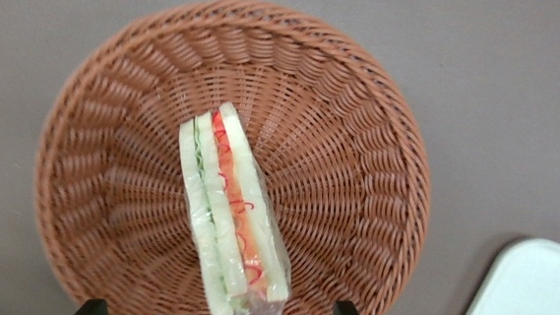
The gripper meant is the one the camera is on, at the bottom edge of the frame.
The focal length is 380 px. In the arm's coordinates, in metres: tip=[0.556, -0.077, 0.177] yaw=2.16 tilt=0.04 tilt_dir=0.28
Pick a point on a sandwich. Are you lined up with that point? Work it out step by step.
Sandwich: pixel (230, 226)
Where the gripper would land: (231, 250)
Error right in the picture ≈ -0.001 m
Error up in the picture ≈ 0.011 m
Picture right, in the arm's axes = (cos(yaw), sin(yaw)) = (cos(2.16), sin(2.16)) = (-0.556, 0.831)
Picture up, in the arm's axes = (-sin(yaw), cos(yaw)) = (-0.831, -0.556)
Move = error right × picture right + error up × picture up = -0.001 × (-0.556, 0.831) + 0.011 × (-0.831, -0.556) = (-0.009, -0.007) m
New position = tip + move = (0.556, -0.077) + (-0.009, -0.007) = (0.547, -0.084) m
Distance to move = √((-0.009)² + (-0.007)²) = 0.011 m
Lined up (within 0.02 m)? 0.011 < 0.02, so yes
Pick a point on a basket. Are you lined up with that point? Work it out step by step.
Basket: pixel (347, 140)
Where the gripper would land: (231, 250)
Error right in the picture ≈ 0.091 m
Error up in the picture ≈ 0.055 m
Picture right, in the arm's axes = (cos(yaw), sin(yaw)) = (cos(2.16), sin(2.16)) = (-0.556, 0.831)
Picture up, in the arm's axes = (-sin(yaw), cos(yaw)) = (-0.831, -0.556)
Move = error right × picture right + error up × picture up = 0.091 × (-0.556, 0.831) + 0.055 × (-0.831, -0.556) = (-0.096, 0.045) m
New position = tip + move = (0.556, -0.077) + (-0.096, 0.045) = (0.460, -0.032) m
Distance to move = √((-0.096)² + 0.045²) = 0.106 m
Lined up (within 0.02 m)? 0.106 ≥ 0.02, so no
